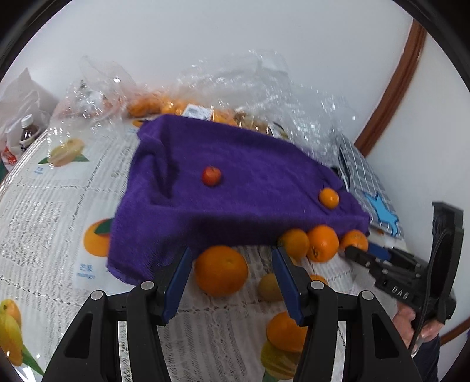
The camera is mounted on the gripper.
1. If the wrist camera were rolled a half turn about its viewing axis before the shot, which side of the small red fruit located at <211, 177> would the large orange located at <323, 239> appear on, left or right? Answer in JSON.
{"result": "left"}
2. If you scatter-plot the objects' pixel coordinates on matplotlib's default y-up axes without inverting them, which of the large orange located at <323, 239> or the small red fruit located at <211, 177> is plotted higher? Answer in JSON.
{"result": "the large orange"}
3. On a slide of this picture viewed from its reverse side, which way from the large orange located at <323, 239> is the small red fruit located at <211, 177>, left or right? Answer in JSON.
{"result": "right"}
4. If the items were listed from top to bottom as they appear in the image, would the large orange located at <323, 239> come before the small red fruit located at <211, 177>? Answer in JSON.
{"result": "no"}
